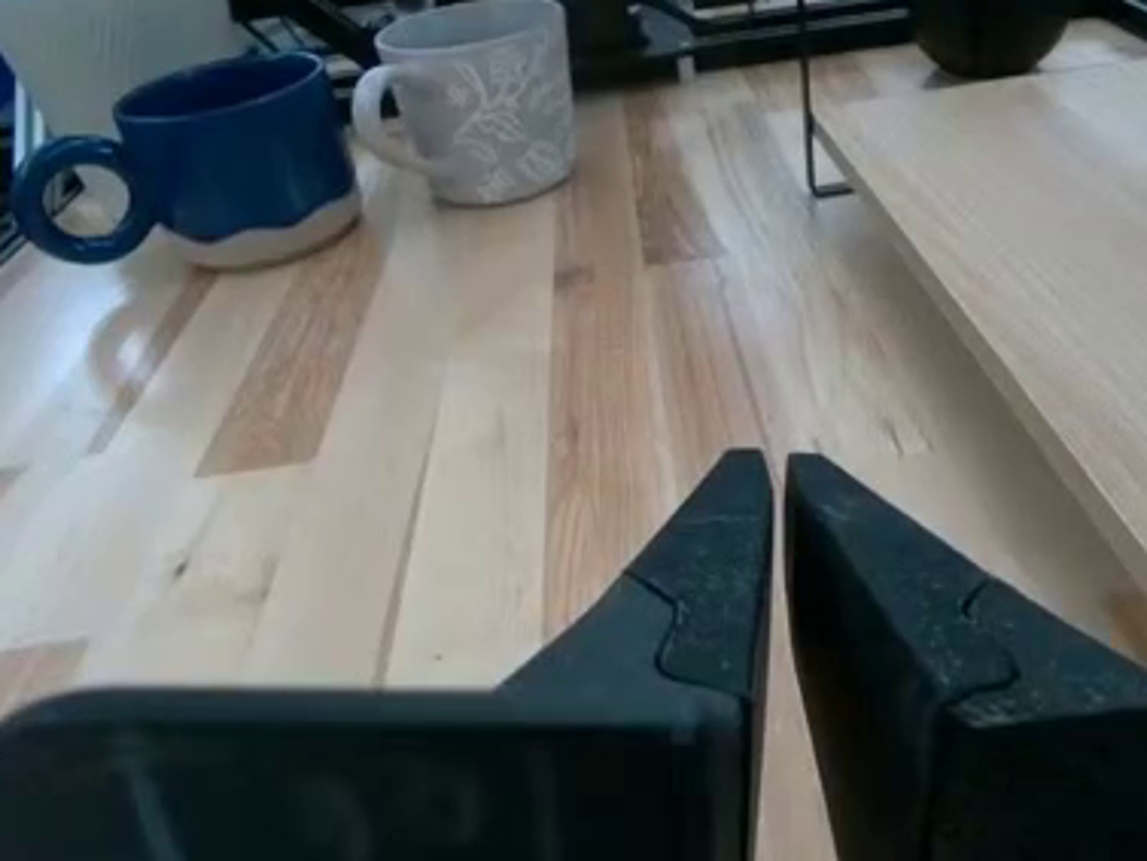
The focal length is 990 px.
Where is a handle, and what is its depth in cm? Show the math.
Location: (68, 153)
Edges: (48, 143), (107, 260)
Size in the image = √((107 - 48)² + (260 - 143)²) = 131 px
True size ≈ 6.6 cm
Distance = focal length × true size / size in the image = 990 × 6.6 / 131 = 49.9 cm
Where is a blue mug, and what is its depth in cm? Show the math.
Location: (229, 162)
Edges: (15, 219), (343, 137)
Size in the image = √((343 - 15)² + (219 - 137)²) = 338 px
True size ≈ 17.0 cm
Distance = focal length × true size / size in the image = 990 × 17.0 / 338 = 49.8 cm
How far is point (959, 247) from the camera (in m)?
0.365
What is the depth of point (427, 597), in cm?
29.7
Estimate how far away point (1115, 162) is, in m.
0.416
